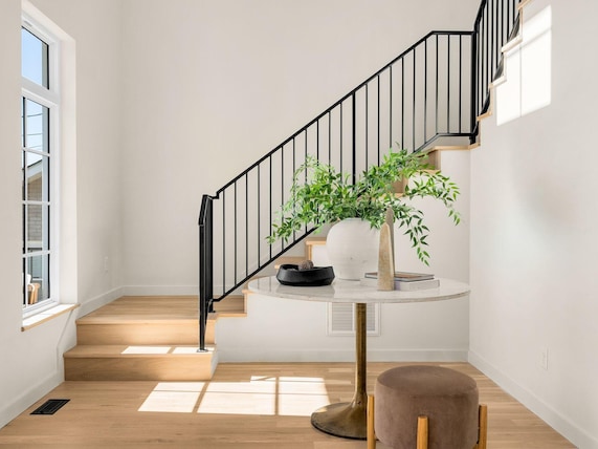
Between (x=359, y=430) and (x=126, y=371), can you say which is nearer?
(x=359, y=430)

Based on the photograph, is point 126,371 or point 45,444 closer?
point 45,444

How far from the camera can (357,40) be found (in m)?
5.27

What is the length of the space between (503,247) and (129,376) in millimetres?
2682

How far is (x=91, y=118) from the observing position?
14.6 ft

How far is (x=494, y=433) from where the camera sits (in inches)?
114

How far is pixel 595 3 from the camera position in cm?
260

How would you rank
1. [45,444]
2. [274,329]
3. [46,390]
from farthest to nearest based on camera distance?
[274,329] > [46,390] > [45,444]

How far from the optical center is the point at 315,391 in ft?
11.7

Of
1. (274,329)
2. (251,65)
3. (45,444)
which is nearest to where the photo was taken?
(45,444)

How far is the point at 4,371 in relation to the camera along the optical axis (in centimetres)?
302

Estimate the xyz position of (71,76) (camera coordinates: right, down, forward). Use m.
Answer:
(-1.70, -1.11, 4.08)

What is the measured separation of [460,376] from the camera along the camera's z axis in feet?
7.29

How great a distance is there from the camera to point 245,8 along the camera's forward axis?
5.25m

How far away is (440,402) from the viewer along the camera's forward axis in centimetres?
205

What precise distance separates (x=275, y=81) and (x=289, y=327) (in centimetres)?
238

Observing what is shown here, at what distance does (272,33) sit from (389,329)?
2.97 meters

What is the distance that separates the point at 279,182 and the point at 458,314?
2.06 meters

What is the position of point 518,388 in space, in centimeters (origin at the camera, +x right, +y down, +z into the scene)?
(135, 101, 339)

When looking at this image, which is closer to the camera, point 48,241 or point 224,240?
point 48,241

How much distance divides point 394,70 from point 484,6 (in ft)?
3.48

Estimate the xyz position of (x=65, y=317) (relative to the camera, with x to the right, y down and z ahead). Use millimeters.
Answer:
(-1644, 652, 3853)

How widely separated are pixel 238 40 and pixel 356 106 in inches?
51.1
